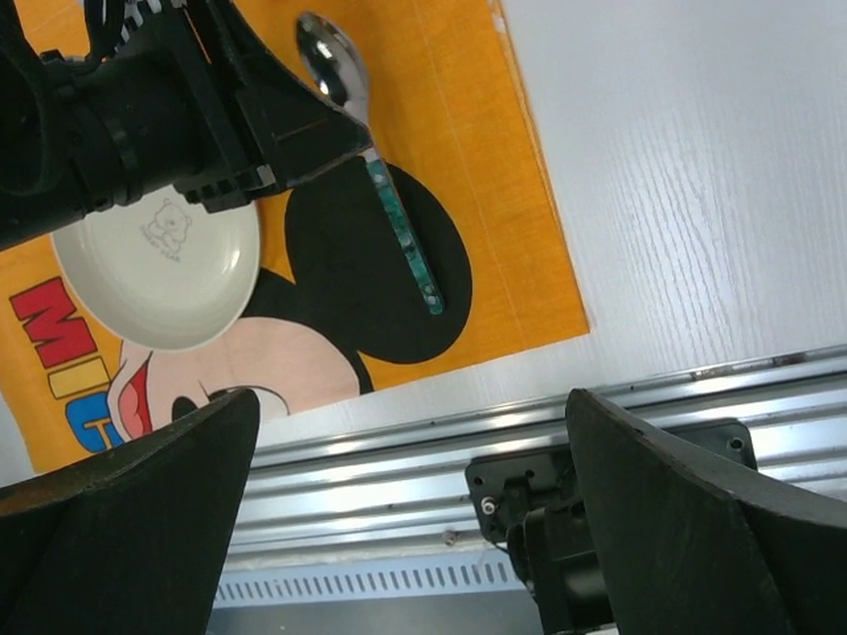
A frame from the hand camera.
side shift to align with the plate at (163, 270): 22 cm to the left
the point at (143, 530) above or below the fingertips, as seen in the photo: below
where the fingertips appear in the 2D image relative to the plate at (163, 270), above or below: below
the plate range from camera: 44 cm
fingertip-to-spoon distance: 25 cm
